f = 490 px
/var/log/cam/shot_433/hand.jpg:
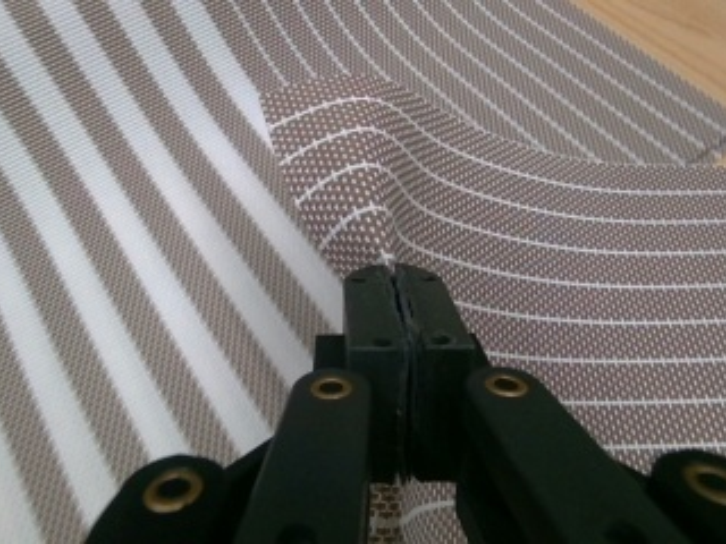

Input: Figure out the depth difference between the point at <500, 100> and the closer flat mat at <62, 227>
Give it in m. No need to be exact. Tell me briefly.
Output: Just about 0.03 m.
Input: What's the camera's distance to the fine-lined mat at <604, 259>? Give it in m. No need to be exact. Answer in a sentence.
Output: The fine-lined mat at <604, 259> sits about 0.18 m away.
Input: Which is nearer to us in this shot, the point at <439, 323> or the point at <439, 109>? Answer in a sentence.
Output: That would be the point at <439, 323>.
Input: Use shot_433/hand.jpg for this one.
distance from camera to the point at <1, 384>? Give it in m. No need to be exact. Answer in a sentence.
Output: The camera is 0.16 m from the point at <1, 384>.
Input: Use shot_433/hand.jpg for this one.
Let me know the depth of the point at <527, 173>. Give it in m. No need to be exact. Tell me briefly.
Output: 0.19 m or so.
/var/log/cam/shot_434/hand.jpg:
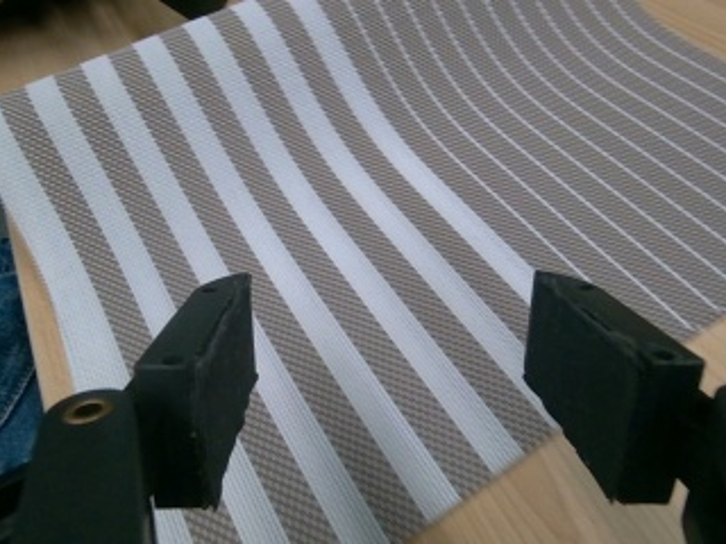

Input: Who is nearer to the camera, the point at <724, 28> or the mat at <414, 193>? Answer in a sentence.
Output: The mat at <414, 193> sits closer.
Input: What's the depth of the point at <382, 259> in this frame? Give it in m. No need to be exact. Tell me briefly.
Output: About 0.18 m from the camera.
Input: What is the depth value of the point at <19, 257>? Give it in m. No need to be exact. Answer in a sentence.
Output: I'd estimate 0.19 m.
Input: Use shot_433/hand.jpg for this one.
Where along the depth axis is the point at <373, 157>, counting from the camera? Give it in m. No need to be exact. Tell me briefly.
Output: 0.15 m.
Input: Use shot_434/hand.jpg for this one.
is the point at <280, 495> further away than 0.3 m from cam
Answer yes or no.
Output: no
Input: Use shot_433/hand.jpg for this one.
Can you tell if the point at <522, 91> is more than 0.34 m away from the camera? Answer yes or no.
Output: no
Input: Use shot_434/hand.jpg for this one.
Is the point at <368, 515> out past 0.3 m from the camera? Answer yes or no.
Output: no
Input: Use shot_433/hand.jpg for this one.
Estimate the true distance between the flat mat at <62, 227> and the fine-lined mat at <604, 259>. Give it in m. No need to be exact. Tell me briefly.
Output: Just about 0.20 m.
